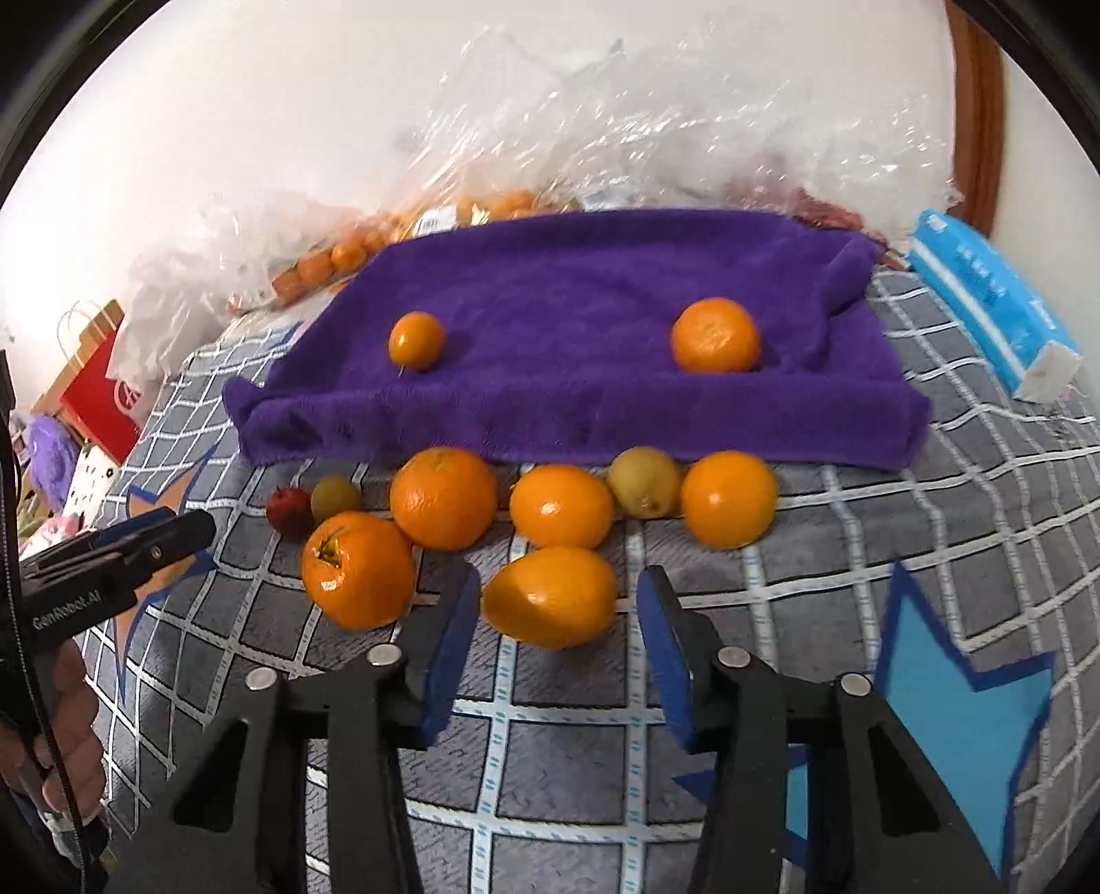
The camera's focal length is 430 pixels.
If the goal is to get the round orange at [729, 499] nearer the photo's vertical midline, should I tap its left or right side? Right
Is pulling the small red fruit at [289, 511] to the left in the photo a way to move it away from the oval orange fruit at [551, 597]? Yes
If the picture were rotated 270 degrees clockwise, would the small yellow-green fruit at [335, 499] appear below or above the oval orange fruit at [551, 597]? Below
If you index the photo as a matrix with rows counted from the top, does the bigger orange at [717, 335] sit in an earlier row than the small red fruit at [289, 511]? Yes
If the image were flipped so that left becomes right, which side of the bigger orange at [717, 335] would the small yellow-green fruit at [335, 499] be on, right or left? Right
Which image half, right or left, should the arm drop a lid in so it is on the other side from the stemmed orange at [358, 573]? Right
